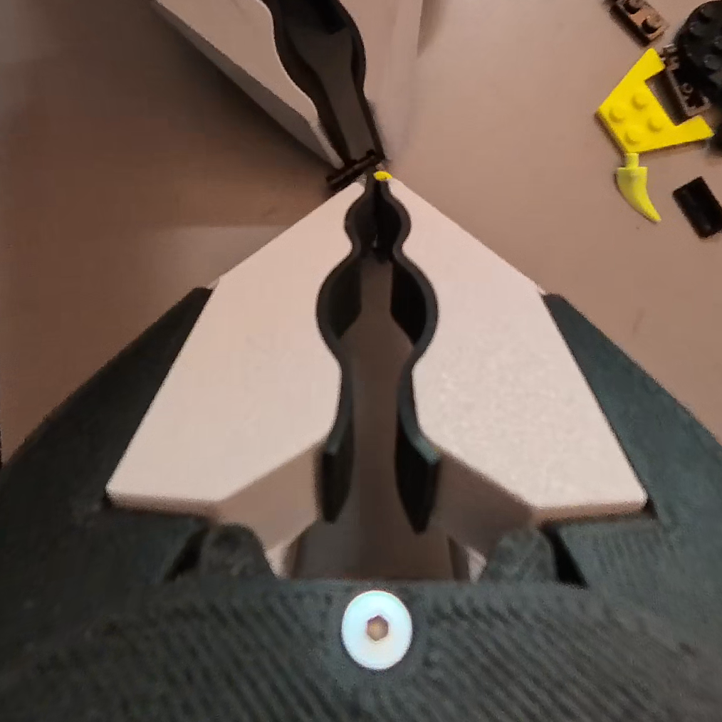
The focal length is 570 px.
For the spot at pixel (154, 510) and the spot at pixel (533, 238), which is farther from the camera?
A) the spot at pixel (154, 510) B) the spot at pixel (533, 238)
B
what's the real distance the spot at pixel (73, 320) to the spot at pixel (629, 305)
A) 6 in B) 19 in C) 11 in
A
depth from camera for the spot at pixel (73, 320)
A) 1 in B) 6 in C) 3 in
B
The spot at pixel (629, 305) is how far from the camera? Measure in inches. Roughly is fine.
6 in
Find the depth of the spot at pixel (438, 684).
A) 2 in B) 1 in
A
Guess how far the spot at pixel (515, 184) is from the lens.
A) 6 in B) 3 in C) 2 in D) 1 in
A
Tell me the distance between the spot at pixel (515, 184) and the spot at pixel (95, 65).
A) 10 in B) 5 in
B
